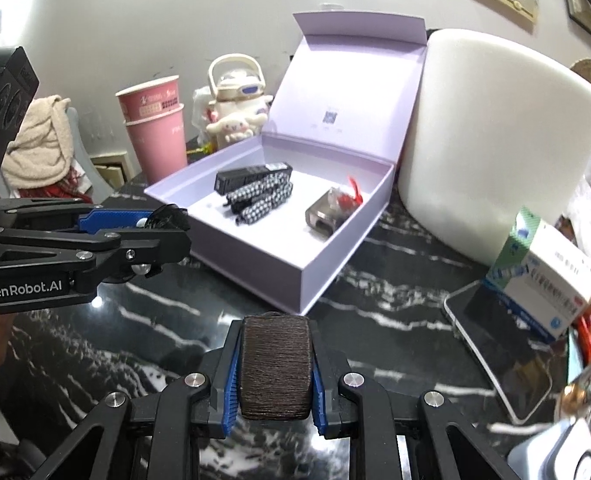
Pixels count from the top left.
I'd like the distance from the camera to the surface at 358,99. [millimeters]
Answer: about 345 millimeters
I need to know if the surface at 419,85 is closer than 100 millimeters to the camera.
Answer: no
What's the depth to the surface at 412,419? [millimeters]
Answer: about 61 millimeters
Is the surface at 217,120 at a shallower depth than the surface at 75,245?
Answer: no
Find the distance between the surface at 210,142 and the camera. [millimeters]
Answer: about 483 millimeters
Give the 3D distance separating the surface at 412,419 and the surface at 351,226. [millimeters]
Answer: about 193 millimeters
